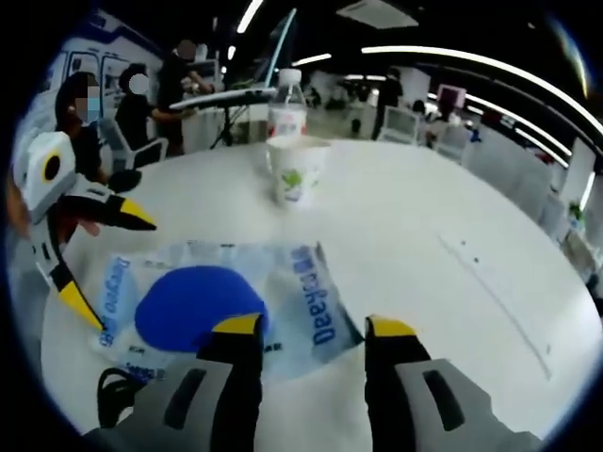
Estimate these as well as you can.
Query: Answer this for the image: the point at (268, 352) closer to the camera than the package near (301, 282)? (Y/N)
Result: Y.
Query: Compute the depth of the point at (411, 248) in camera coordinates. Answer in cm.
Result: 20.9 centimetres.
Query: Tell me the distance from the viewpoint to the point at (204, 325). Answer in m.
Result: 0.112 metres.
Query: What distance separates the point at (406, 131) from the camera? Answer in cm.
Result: 189.9 centimetres.
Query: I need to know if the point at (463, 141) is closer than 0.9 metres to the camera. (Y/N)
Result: N.
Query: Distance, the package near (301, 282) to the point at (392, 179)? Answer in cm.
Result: 30.6 centimetres.
